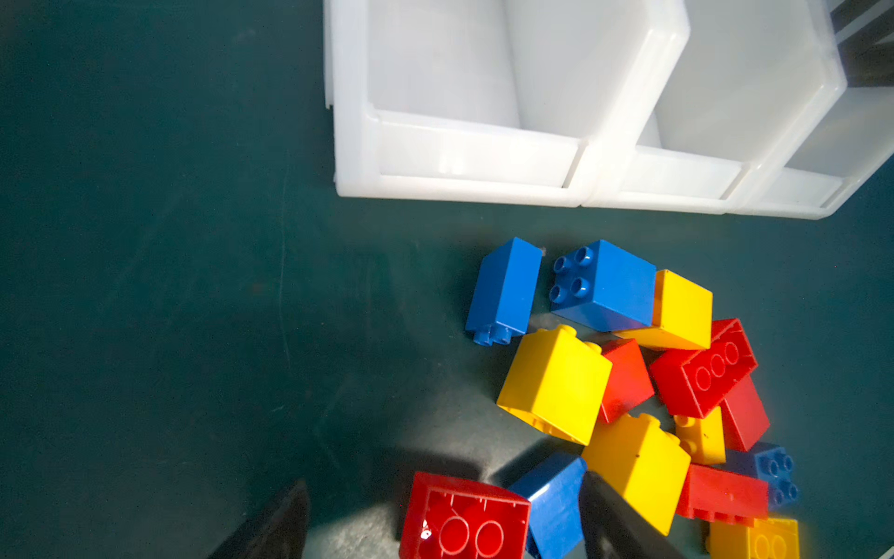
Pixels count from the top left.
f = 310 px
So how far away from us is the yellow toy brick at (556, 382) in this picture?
13.6 cm

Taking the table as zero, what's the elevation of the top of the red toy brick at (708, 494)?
2.9 cm

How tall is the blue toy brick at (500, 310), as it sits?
2.9 cm

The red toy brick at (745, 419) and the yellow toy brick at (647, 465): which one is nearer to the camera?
the yellow toy brick

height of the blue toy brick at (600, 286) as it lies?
2.9 cm

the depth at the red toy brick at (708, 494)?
15.8 cm

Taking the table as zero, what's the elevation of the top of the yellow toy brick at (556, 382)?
3.0 cm

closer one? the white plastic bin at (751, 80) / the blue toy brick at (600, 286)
the blue toy brick

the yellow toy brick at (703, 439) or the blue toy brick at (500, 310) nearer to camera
the blue toy brick

